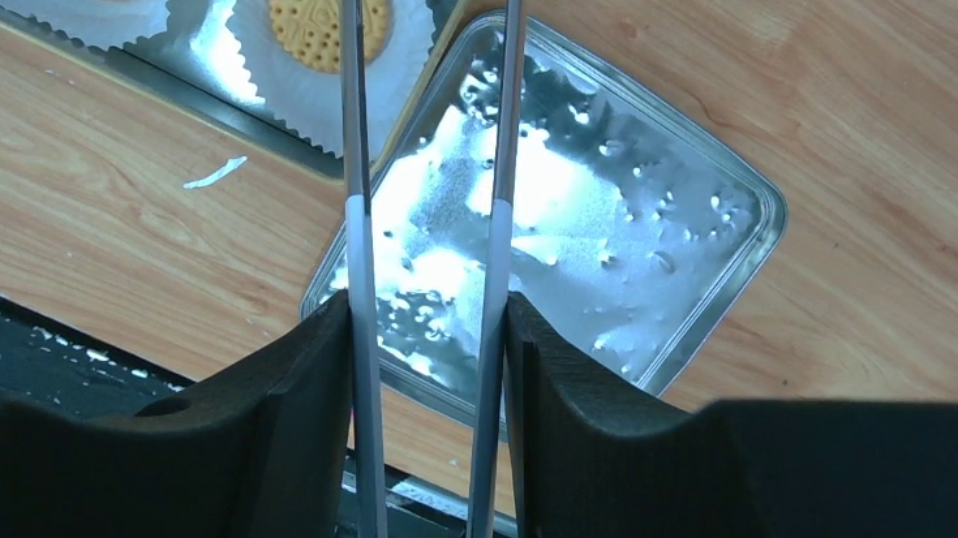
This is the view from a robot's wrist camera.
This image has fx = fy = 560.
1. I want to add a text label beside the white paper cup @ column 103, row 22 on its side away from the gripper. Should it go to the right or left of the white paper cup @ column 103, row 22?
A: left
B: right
A: left
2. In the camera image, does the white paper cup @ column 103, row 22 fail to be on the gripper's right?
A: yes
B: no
A: yes
